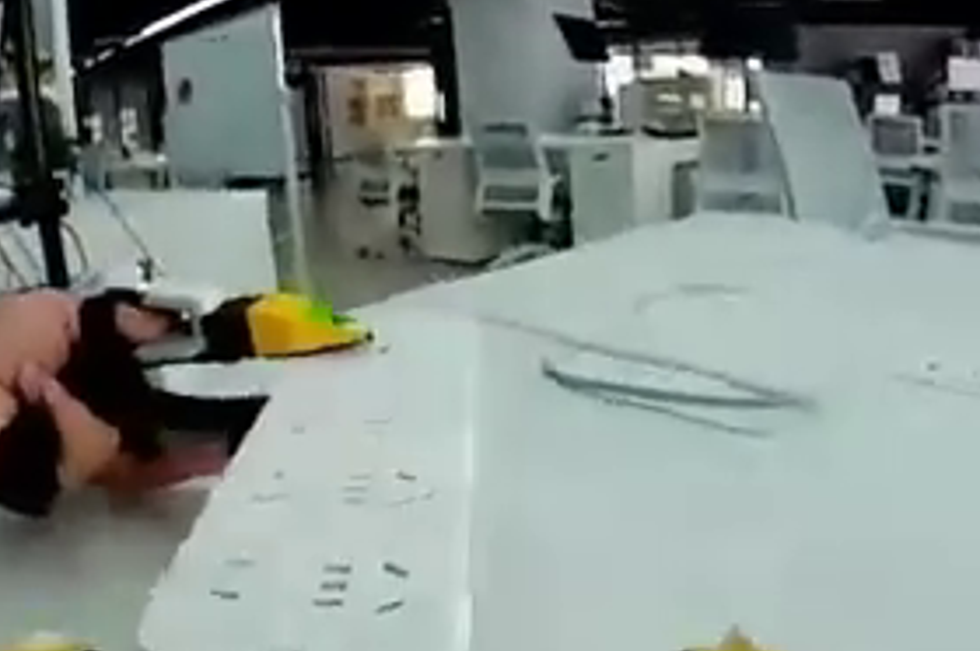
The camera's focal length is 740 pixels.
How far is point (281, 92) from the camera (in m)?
2.30
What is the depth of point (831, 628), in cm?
20.8
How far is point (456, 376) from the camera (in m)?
0.28
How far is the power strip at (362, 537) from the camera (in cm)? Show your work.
Physical size: about 7.2 cm
Opposite edges: (189, 534), (472, 540)
Size in the image = sqrt((472 - 189)^2 + (540 - 534)^2) = 283 px
Distance = focal length * physical size / size in the image = 740 * 7.2 / 283 = 18.8 cm
